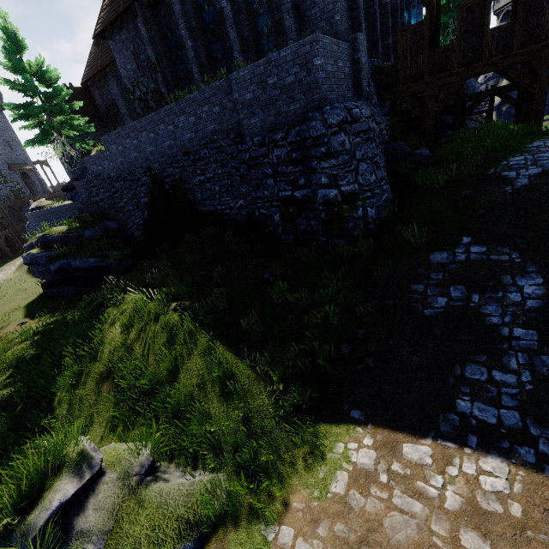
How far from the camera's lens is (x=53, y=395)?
823 cm

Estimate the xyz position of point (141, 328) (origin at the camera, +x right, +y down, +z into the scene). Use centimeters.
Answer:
(-460, 186, 952)

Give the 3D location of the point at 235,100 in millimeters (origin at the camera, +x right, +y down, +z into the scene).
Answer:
(-1466, -6526, 10312)

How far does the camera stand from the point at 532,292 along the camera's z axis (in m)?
5.46

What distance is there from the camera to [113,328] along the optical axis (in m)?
9.95

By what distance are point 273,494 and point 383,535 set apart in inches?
74.0

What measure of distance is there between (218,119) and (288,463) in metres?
11.9

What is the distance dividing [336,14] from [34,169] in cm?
5881

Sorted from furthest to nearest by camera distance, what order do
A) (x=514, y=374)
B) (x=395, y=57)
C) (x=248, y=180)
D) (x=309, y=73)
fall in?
(x=395, y=57) → (x=248, y=180) → (x=309, y=73) → (x=514, y=374)

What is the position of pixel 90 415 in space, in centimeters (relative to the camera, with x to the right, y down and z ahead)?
(-500, 383, 746)

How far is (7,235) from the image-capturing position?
108ft

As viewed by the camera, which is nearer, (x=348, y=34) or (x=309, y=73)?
(x=309, y=73)

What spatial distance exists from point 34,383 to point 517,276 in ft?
46.4

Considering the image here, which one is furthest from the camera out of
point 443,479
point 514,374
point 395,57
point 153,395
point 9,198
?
point 9,198

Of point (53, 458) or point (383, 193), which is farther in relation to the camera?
point (383, 193)

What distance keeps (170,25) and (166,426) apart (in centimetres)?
1961

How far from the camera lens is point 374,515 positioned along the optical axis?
397cm

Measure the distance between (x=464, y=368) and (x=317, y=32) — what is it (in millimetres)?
14020

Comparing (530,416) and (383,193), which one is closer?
(530,416)

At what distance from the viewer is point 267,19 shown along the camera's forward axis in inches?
496

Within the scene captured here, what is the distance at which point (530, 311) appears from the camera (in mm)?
5246

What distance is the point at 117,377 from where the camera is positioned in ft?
26.2

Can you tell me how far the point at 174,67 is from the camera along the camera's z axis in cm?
1623
